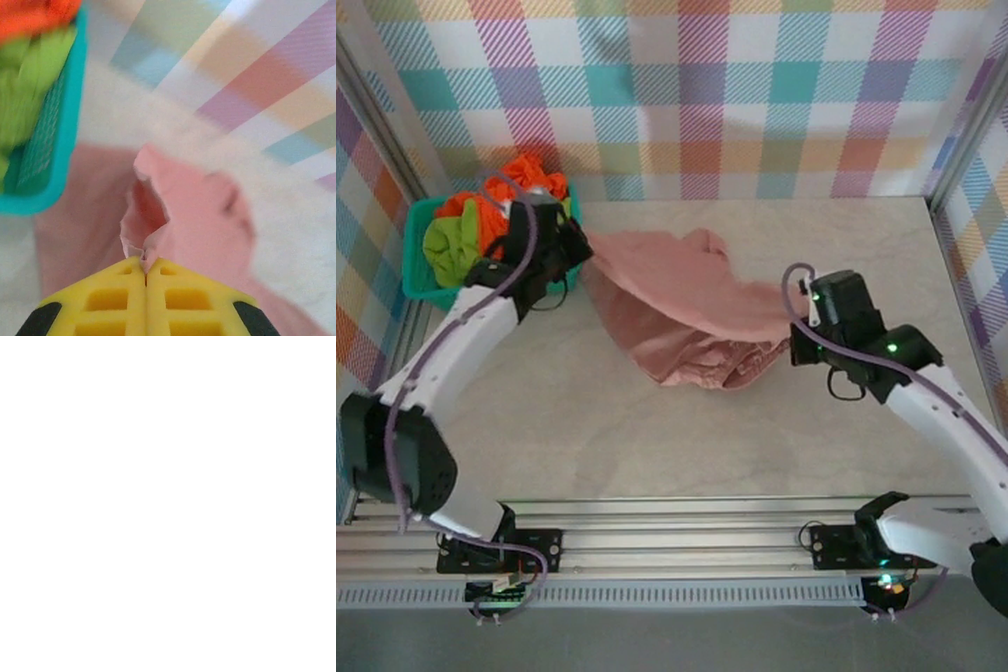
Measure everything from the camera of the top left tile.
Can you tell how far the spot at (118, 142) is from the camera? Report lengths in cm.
39.3 centimetres.
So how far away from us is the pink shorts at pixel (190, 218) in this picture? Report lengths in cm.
40.5 centimetres, roughly.
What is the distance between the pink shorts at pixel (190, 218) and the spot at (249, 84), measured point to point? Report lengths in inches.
About 9.0 inches apart.
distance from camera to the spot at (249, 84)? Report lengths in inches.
Around 17.5 inches.
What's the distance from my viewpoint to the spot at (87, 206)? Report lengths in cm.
33.3 centimetres or so.
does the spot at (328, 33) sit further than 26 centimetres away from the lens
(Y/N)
Y
